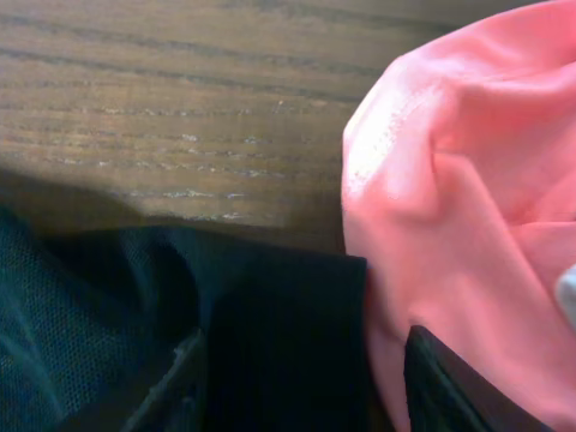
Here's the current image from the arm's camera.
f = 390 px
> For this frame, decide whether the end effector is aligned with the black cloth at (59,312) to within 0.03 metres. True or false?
false
